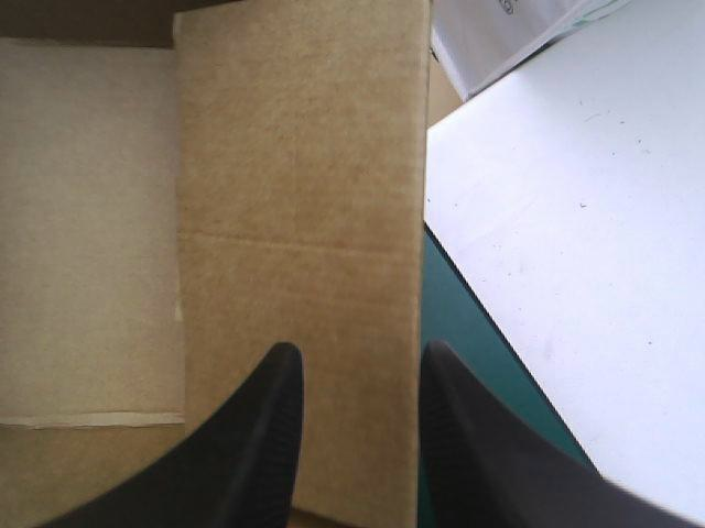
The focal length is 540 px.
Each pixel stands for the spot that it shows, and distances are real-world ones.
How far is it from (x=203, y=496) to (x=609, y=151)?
0.300 metres

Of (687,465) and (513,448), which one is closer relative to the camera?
(513,448)

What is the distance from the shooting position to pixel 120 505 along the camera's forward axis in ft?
0.208

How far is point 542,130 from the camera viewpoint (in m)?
0.305

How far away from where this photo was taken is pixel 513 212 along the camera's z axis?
302 millimetres

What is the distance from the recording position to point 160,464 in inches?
2.91

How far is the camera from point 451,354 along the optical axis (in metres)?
0.110

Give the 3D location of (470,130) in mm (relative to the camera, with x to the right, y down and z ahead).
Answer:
(67, -60, 304)

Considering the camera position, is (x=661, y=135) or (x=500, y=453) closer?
(x=500, y=453)

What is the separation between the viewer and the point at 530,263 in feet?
0.987

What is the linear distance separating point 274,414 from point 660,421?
0.290 m

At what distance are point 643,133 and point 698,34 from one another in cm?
6.3

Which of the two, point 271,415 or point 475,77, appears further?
point 475,77

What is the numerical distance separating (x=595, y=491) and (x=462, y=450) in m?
0.021

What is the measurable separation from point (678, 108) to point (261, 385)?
11.96 inches

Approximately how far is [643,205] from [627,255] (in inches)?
1.17

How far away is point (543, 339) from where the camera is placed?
11.79 inches

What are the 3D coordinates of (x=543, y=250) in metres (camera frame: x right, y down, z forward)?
(0.106, 0.007, 0.302)

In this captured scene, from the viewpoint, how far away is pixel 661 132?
1.002 feet

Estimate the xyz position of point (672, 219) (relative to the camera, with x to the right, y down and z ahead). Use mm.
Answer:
(178, -11, 305)

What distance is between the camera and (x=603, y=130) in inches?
12.05
